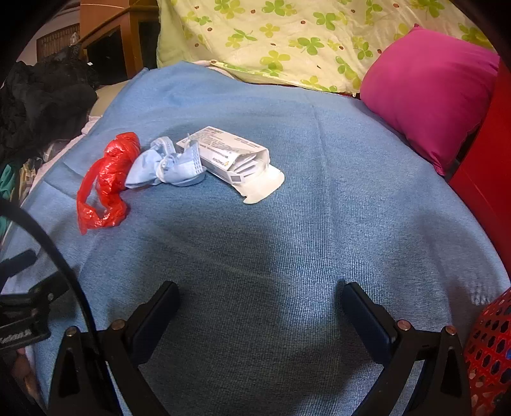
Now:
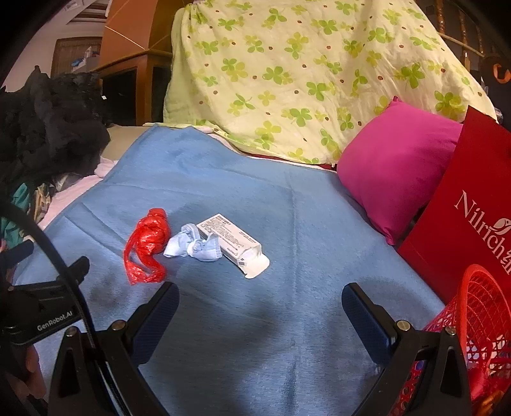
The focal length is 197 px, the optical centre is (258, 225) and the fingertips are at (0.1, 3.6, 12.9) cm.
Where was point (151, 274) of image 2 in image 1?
[104, 214]
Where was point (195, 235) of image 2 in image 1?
[168, 150]
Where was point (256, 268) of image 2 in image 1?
[263, 187]
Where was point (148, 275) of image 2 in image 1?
[103, 216]
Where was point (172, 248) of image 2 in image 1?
[134, 173]
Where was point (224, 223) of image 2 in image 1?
[213, 133]
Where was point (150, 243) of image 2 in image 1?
[110, 174]
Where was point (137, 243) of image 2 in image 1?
[98, 179]
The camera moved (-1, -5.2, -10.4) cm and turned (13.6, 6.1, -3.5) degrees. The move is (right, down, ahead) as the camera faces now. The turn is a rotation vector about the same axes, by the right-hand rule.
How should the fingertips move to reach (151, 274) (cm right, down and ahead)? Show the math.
Match in image 1: (104, 214)
Lens distortion: too large to triangulate
Estimated depth ~ 22.2 cm
Right of the camera ~ -13.9 cm
Down from the camera ~ 6.3 cm
From the fingertips = (right, down, depth) - fingertips = (-13.9, 6.3, 22.2) - (0.1, 3.6, 12.9) = (-14.0, 2.7, 9.3) cm
Between the fingers? no
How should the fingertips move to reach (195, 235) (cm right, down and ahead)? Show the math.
Match in image 1: (168, 150)
Lens distortion: too large to triangulate
Estimated depth ~ 26.9 cm
Right of the camera ~ -8.9 cm
Down from the camera ~ 1.5 cm
From the fingertips = (right, down, depth) - fingertips = (-8.9, 1.5, 26.9) - (0.1, 3.6, 12.9) = (-9.0, -2.1, 14.0) cm
Between the fingers? no
